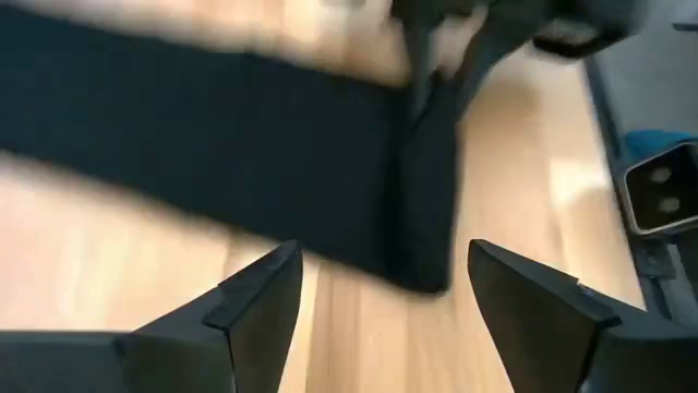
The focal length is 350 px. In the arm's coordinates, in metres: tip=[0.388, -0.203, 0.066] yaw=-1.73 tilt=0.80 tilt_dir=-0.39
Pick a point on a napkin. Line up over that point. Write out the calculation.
Napkin: pixel (218, 153)
Spot straight below the gripper: (340, 298)
Gap right in the picture ≈ -0.069 m
Gap up in the picture ≈ 0.076 m
Picture right, in the arm's axes = (cos(yaw), sin(yaw)) = (cos(-1.73), sin(-1.73)) = (-0.159, -0.987)
Picture up, in the arm's axes = (-sin(yaw), cos(yaw)) = (0.987, -0.159)
Move = gap right · picture right + gap up · picture up = -0.069 · (-0.159, -0.987) + 0.076 · (0.987, -0.159) = (0.086, 0.056) m
Goal = tip + move = (0.388, -0.203) + (0.086, 0.056) = (0.474, -0.147) m
Distance to move = √(0.086² + 0.056²) = 0.103 m
Lined up already (within 0.02 m)? 0.103 ≥ 0.02, so no
